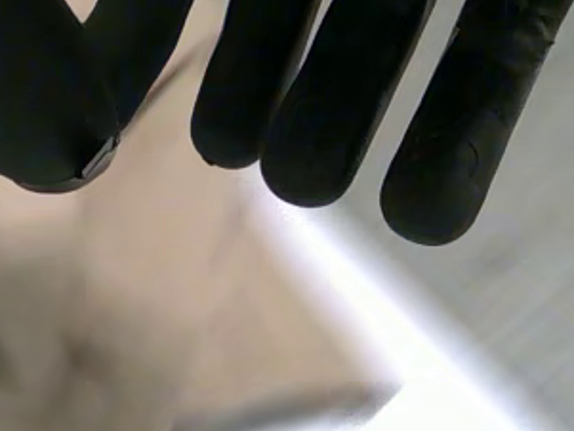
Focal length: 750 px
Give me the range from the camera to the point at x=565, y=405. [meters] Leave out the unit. 0.598
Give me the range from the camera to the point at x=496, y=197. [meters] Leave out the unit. 0.604
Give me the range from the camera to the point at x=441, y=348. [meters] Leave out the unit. 0.612
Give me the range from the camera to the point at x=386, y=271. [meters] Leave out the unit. 0.647
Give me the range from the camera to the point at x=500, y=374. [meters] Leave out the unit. 0.616
